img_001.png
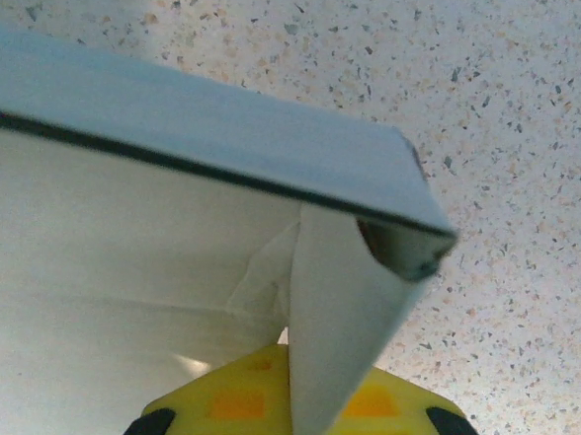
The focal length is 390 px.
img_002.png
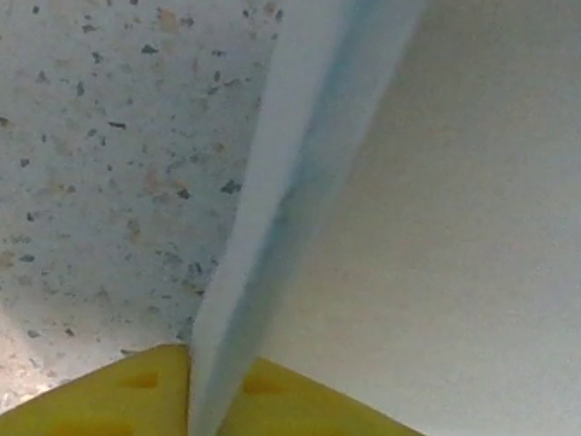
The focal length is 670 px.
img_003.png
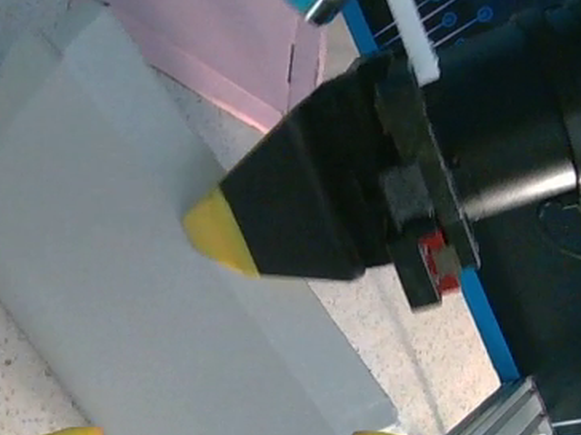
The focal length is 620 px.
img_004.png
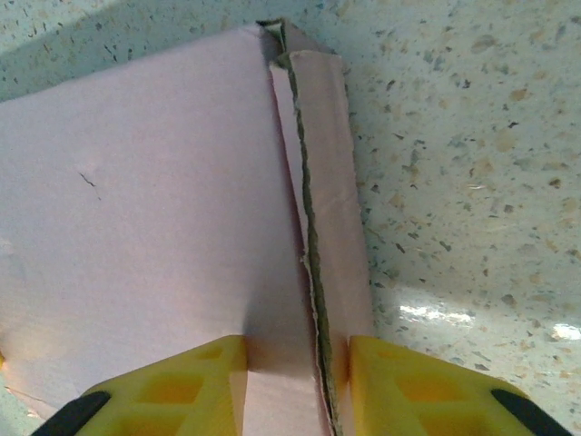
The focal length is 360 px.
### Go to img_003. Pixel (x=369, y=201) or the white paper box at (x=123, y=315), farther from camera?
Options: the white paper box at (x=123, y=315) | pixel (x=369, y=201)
the white paper box at (x=123, y=315)

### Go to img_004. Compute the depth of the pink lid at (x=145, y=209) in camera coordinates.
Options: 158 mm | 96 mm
96 mm

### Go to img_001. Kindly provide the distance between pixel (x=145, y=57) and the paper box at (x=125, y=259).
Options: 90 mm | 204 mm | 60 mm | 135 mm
60 mm

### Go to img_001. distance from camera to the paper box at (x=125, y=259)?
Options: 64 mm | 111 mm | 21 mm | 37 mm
111 mm

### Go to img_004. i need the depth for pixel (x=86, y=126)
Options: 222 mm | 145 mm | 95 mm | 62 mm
95 mm

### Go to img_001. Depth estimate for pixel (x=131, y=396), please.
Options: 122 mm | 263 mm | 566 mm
122 mm

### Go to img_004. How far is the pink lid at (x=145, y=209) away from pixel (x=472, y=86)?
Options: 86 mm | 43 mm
86 mm

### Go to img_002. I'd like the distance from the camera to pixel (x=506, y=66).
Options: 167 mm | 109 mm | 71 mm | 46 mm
109 mm

